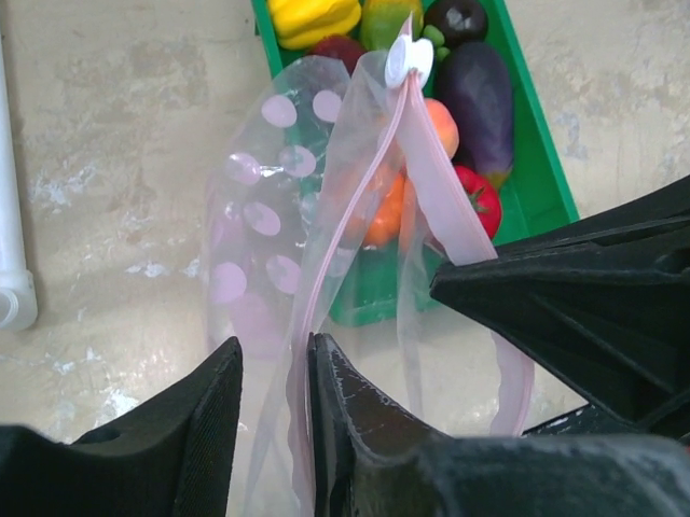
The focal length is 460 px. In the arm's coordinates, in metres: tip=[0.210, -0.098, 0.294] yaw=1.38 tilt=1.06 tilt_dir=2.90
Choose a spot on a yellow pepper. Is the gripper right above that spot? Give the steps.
Yellow pepper: at (297, 22)
Going straight down, the gripper lands at: (264, 354)
Gap right in the image ≈ 0.021 m
Gap up in the image ≈ 0.308 m
Image right, in the arm's axes = (cos(yaw), sin(yaw)) = (cos(1.38), sin(1.38)) = (0.190, 0.982)
Image up, in the arm's axes = (-sin(yaw), cos(yaw)) = (-0.982, 0.190)
Move = gap right * image right + gap up * image up = 0.021 * (0.190, 0.982) + 0.308 * (-0.982, 0.190) = (-0.298, 0.079) m
Goal = tip + move = (0.210, -0.098) + (-0.298, 0.079) = (-0.088, -0.019) m
Length of the move = sqrt((-0.298)^2 + 0.079^2) = 0.308 m
Lined up (within 0.02 m)? 0.308 >= 0.02, so no
